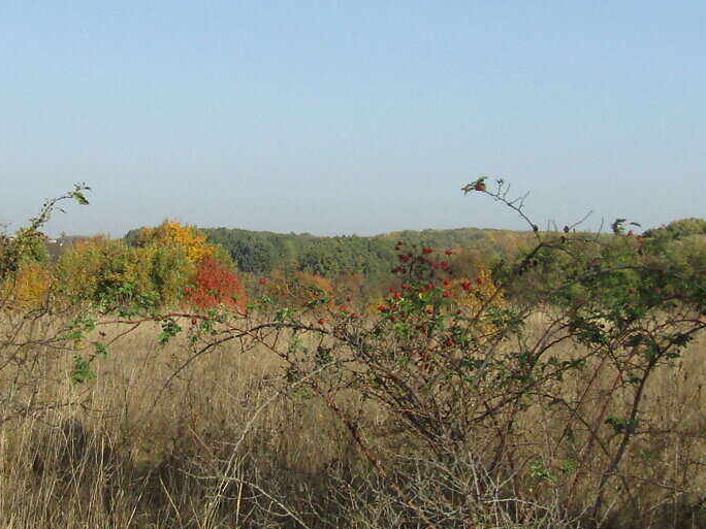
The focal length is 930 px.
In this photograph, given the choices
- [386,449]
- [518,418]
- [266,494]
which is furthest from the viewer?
[518,418]

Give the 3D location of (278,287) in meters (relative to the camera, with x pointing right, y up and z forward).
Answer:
(-0.39, -0.12, 4.69)

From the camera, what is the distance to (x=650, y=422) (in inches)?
232

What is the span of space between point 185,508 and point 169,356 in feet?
11.4

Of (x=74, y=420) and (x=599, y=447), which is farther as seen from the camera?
(x=74, y=420)

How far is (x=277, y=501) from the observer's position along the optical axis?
11.4 feet

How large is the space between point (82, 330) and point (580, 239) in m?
2.15

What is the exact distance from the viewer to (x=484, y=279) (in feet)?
14.0

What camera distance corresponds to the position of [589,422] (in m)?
5.13

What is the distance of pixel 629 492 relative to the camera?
412cm

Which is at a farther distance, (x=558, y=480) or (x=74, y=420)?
(x=74, y=420)

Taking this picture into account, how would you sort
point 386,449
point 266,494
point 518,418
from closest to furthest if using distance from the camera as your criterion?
1. point 266,494
2. point 386,449
3. point 518,418

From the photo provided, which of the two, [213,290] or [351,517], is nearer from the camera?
[351,517]

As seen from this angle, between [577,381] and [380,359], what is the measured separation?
9.70ft

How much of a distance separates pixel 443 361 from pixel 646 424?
64.8 inches

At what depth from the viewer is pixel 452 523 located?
3.43m

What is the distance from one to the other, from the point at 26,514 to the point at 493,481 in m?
1.93

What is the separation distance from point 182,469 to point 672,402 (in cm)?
353

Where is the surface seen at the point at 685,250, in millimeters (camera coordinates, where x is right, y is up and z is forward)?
(1457, 64, 4347)

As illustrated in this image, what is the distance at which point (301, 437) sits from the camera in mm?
4912

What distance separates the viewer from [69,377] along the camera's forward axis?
5538mm

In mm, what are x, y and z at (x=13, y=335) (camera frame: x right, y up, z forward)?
(-1962, -415, 5169)

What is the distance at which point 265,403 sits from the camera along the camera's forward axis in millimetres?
3608
